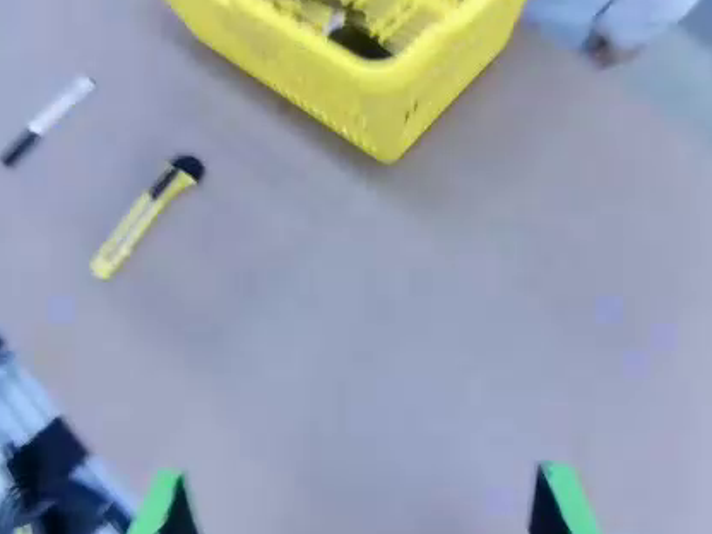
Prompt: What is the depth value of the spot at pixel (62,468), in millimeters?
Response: 627 mm.

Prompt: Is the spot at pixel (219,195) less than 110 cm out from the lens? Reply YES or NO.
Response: YES.

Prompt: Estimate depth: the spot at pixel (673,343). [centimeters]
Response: 48.1 cm.

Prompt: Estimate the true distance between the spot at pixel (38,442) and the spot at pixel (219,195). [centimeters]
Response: 36.9 cm.

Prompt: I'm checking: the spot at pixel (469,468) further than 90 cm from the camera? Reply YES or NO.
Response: NO.

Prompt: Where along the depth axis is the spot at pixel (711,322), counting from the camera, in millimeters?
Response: 483 mm.

